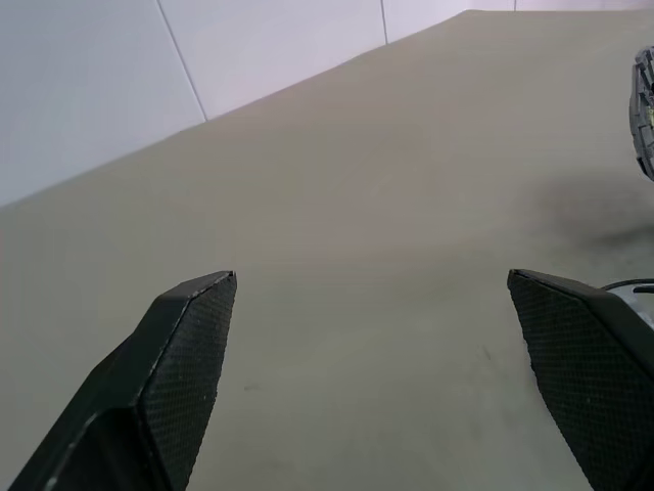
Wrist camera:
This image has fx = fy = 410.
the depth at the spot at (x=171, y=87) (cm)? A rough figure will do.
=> Its depth is about 56 centimeters.
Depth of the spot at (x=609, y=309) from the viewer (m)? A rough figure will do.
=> The spot at (x=609, y=309) sits about 0.07 meters away.
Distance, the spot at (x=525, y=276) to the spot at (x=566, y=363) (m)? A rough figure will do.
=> Straight line: 0.02 meters.
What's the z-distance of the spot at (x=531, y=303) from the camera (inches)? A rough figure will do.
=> Maybe 4 inches.
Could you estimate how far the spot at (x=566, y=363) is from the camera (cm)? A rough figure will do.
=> 8 centimeters, roughly.
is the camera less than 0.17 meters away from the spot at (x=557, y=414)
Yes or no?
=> Yes.
